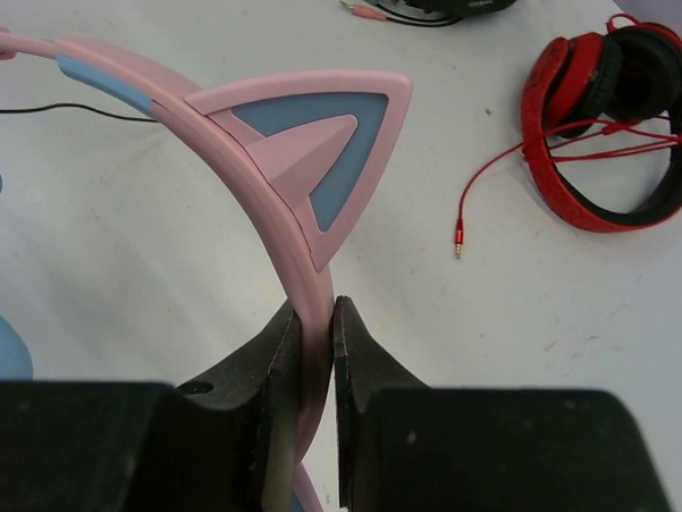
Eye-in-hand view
Prompt: Could you estimate how far the point at (327,441) is from the camera? (Unit: millimetres)
Response: 349 mm

Prompt: Quick one: depth of the point at (540,19)? (Unit: millimetres)
Response: 467 mm

Prompt: At what distance from the camera does the point at (667,324) appear? (Unit: millimetres)
Response: 416 mm

Prompt: How far are the point at (540,19) and the point at (327,441) from each other? (Unit: millimetres)
Response: 469 mm

Prompt: Need depth of the point at (446,1) from the camera. (Unit: millimetres)
Response: 411 mm

Prompt: How far back from the lens is the point at (299,43)? (Unit: millimetres)
Response: 419 mm

